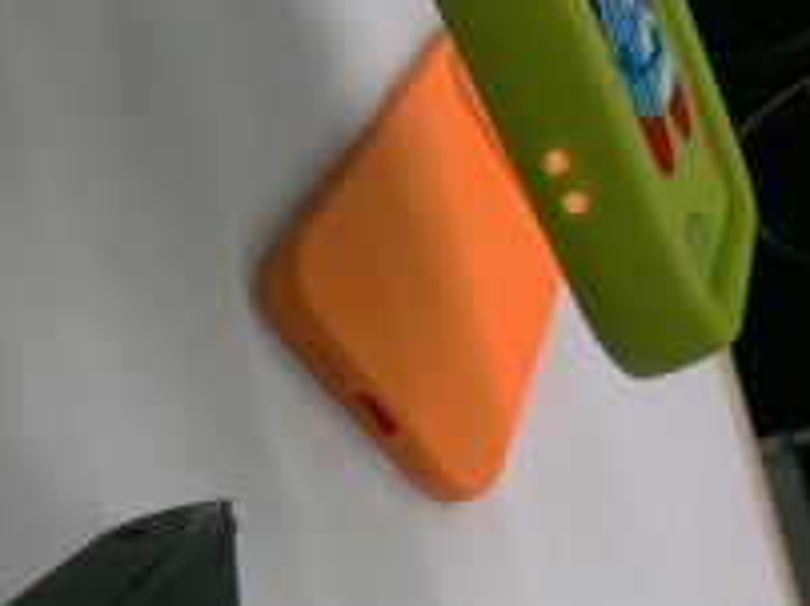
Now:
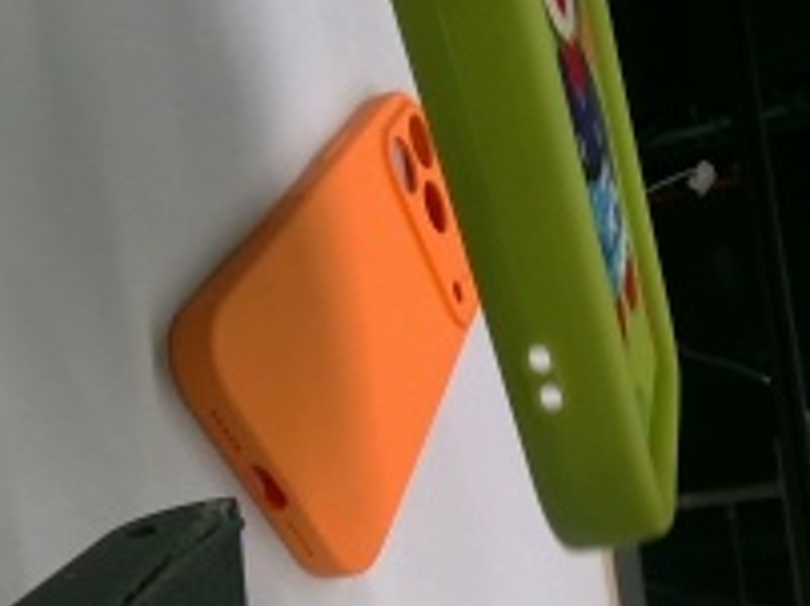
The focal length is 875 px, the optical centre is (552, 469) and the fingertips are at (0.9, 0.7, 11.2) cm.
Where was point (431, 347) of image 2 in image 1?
[531, 265]
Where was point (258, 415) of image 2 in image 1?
[356, 343]
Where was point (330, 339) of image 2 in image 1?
[423, 265]
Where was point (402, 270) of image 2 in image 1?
[490, 192]
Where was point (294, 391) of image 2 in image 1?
[393, 318]
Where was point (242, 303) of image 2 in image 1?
[324, 234]
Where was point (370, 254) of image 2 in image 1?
[455, 179]
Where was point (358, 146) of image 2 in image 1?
[428, 73]
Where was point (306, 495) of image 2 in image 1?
[416, 420]
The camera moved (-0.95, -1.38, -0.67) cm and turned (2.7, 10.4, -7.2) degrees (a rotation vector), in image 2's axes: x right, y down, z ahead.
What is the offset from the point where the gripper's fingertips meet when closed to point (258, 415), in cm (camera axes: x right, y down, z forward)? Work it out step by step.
Same point in image 1: (356, 343)
Lens distortion: small
Without the rotation = (356, 343) rotated by (-2.7, -10.4, 7.2) degrees = (199, 344)
Disparity in y = 344 - 415 = -71 px
Pixels from centre = 344 - 469 = -125 px
Depth = (focal length · move down - pixels from centre · move ahead) / disparity = (875 · (-1.38) - (-125) · (-0.67)) / (-71) = (-1207.5 - 83.75) / (-71) = -1291.25 / (-71) = 18.2 cm
Right of the camera = (x - centre x) · depth / focal length = (258 - 552) · 18.2 / 875 = -6.1 cm
Down from the camera = (y - centre y) · depth / focal length = (415 - 469) · 18.2 / 875 = -1.1 cm
Offset = (right, down, depth) - fingertips = (-6.1, -1.1, 18.2) - (0.9, 0.7, 11.2) = (-7.0, -1.8, 7.0) cm
Is that point where the fingertips would close? no
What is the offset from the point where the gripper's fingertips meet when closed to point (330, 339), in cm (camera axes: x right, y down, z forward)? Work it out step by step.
Same point in image 1: (423, 265)
Lens distortion: small
Without the rotation = (423, 265) rotated by (-2.7, -10.4, 7.2) degrees = (283, 275)
Disparity in y = 275 - 339 = -64 px
Pixels from centre = 275 - 469 = -194 px
Depth = (focal length · move down - pixels from centre · move ahead) / disparity = (875 · (-1.38) - (-194) · (-0.67)) / (-64) = (-1207.5 - 129.98) / (-64) = -1337.48 / (-64) = 20.9 cm
Right of the camera = (x - centre x) · depth / focal length = (330 - 552) · 20.9 / 875 = -5.3 cm
Down from the camera = (y - centre y) · depth / focal length = (339 - 469) · 20.9 / 875 = -3.1 cm
Offset = (right, down, depth) - fingertips = (-5.3, -3.1, 20.9) - (0.9, 0.7, 11.2) = (-6.2, -3.8, 9.7) cm
Is that point where the fingertips would close? no
